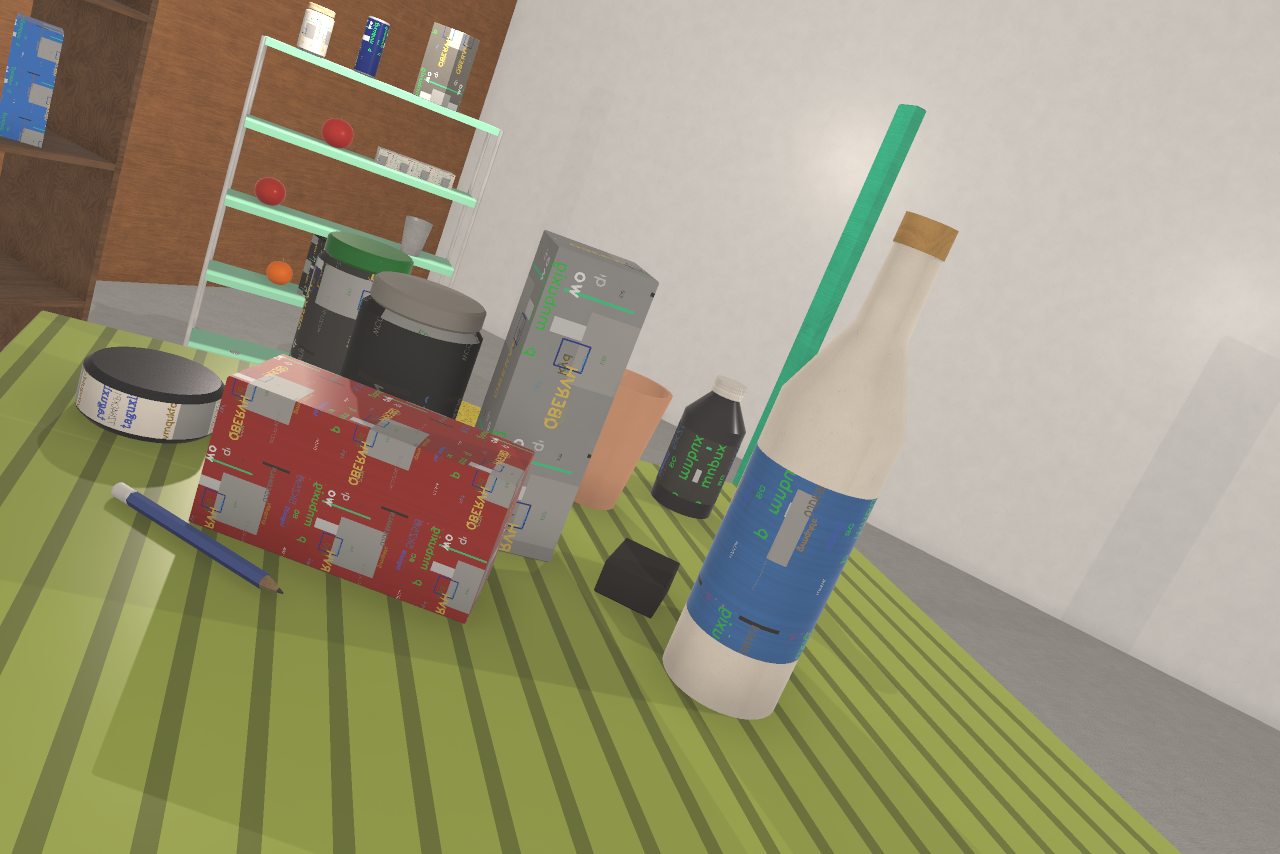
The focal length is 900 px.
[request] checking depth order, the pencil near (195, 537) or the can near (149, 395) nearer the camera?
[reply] the pencil
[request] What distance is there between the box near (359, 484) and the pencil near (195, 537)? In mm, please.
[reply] 89 millimeters
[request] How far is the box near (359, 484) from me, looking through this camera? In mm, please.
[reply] 495 millimeters
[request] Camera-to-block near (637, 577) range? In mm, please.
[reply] 604 millimeters
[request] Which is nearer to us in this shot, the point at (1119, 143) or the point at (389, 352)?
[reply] the point at (389, 352)
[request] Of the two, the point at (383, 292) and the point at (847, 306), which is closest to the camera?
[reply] the point at (383, 292)
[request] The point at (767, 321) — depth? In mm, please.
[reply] 3970 millimeters
